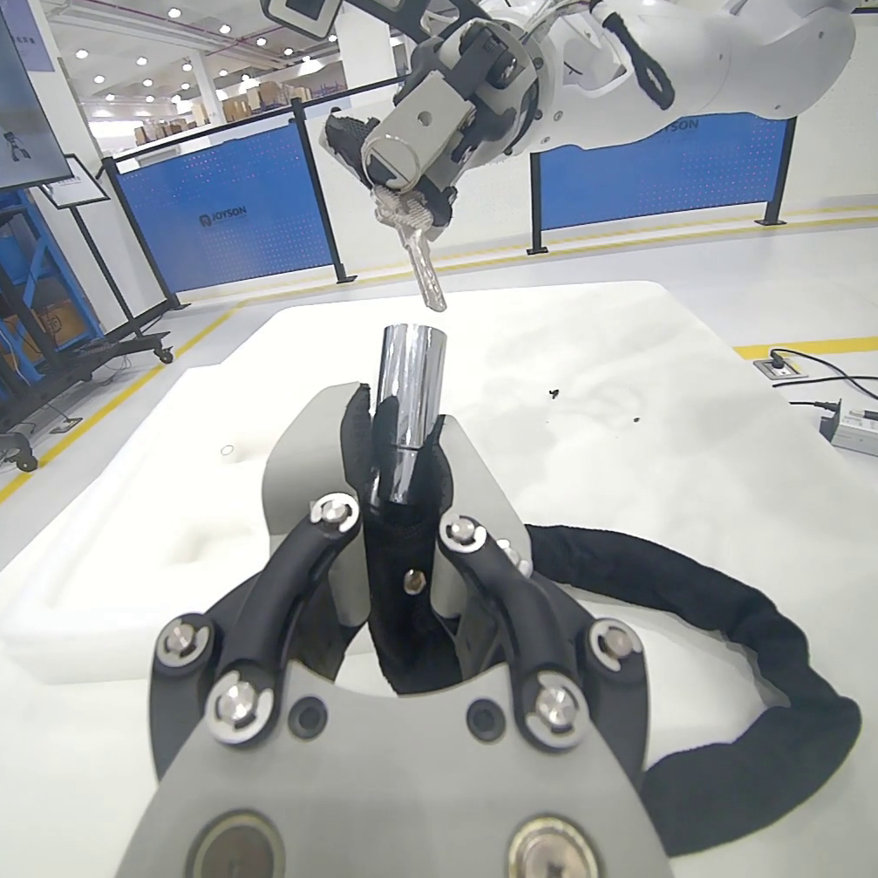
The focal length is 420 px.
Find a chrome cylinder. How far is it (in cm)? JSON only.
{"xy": [411, 374], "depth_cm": 11.8}
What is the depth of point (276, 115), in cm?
260.5
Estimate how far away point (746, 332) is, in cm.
158.4
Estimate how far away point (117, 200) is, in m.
3.045
